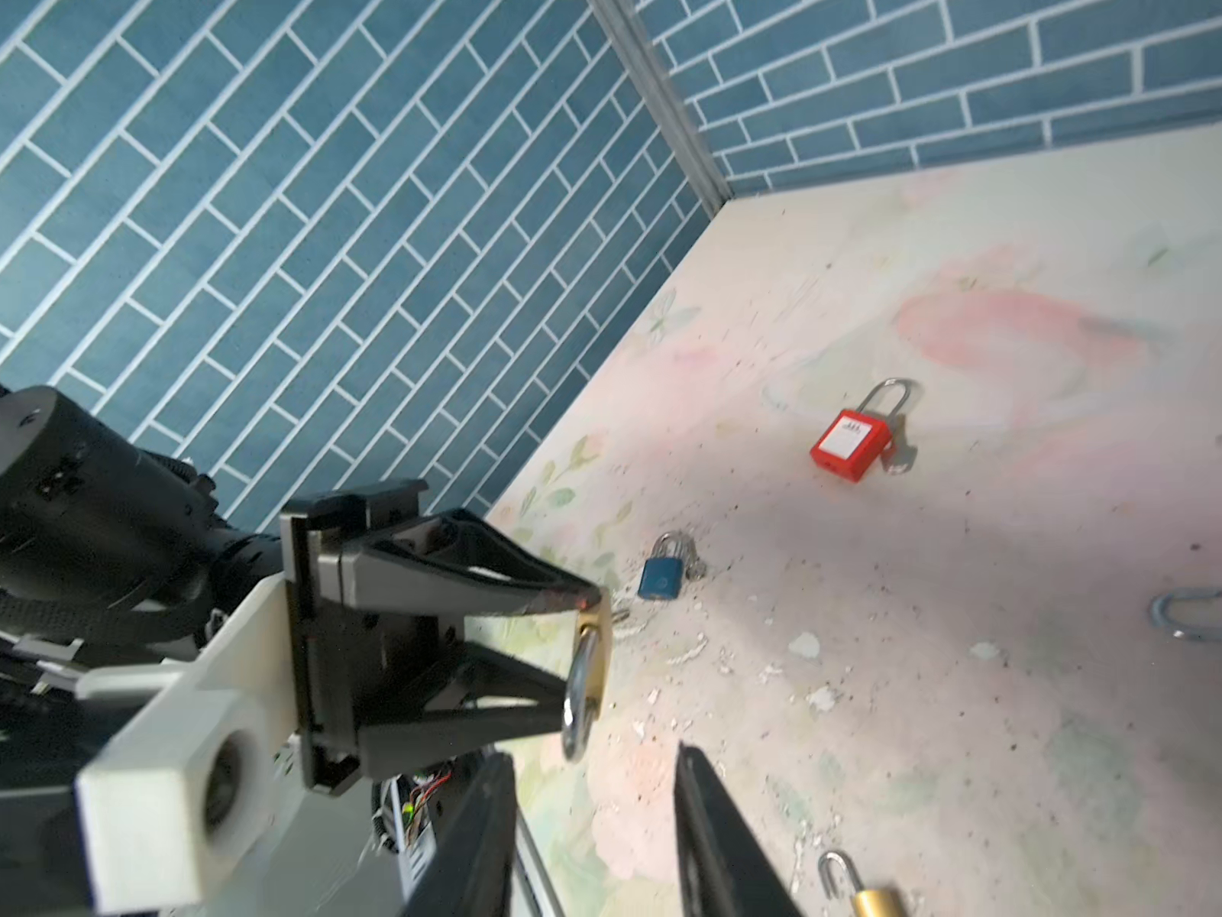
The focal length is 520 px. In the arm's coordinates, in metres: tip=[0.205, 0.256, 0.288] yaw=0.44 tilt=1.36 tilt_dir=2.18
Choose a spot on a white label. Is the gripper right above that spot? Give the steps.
White label: pixel (845, 434)
Where the gripper would land: below the picture
Error right in the picture ≈ 0.076 m
Error up in the picture ≈ 0.285 m
Picture right, in the arm's axes = (cos(yaw), sin(yaw)) = (cos(0.44), sin(0.44)) = (0.905, 0.426)
Picture up, in the arm's axes = (-sin(yaw), cos(yaw)) = (-0.426, 0.905)
Move = error right · picture right + error up · picture up = 0.076 · (0.905, 0.426) + 0.285 · (-0.426, 0.905) = (-0.053, 0.290) m
Goal = tip + move = (0.205, 0.256) + (-0.053, 0.290) = (0.152, 0.546) m
Length of the move = √((-0.053)² + 0.290²) = 0.295 m
Lined up (within 0.02 m)? 0.295 ≥ 0.02, so no
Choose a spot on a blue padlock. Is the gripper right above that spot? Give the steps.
Blue padlock: pixel (673, 565)
Where the gripper would land: below the picture
Error right in the picture ≈ -0.094 m
Error up in the picture ≈ 0.254 m
Picture right, in the arm's axes = (cos(yaw), sin(yaw)) = (cos(0.44), sin(0.44)) = (0.905, 0.426)
Picture up, in the arm's axes = (-sin(yaw), cos(yaw)) = (-0.426, 0.905)
Move = error right · picture right + error up · picture up = -0.094 · (0.905, 0.426) + 0.254 · (-0.426, 0.905) = (-0.193, 0.190) m
Goal = tip + move = (0.205, 0.256) + (-0.193, 0.190) = (0.012, 0.446) m
Length of the move = √((-0.193)² + 0.190²) = 0.271 m
Lined up (within 0.02 m)? 0.271 ≥ 0.02, so no
